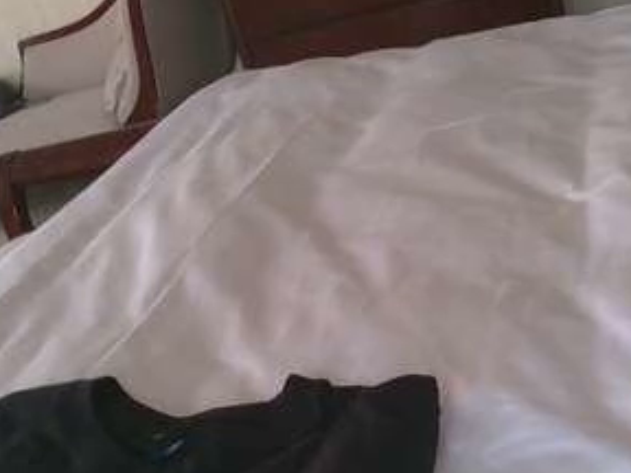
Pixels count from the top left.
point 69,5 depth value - 387.3 cm.
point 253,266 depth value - 79.9 cm.
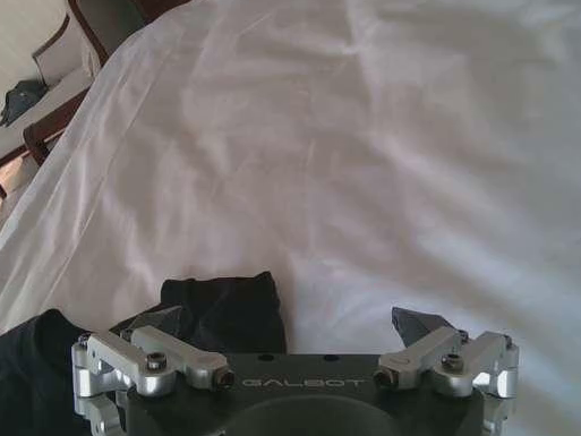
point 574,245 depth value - 23.8 cm.
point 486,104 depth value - 32.9 cm.
